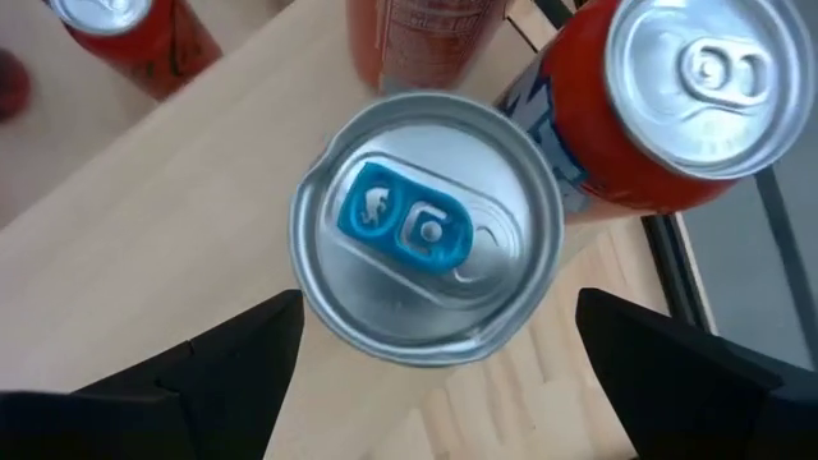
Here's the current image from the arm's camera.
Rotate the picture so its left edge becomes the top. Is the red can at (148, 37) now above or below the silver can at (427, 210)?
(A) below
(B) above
B
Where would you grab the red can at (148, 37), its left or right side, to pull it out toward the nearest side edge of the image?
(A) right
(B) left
B
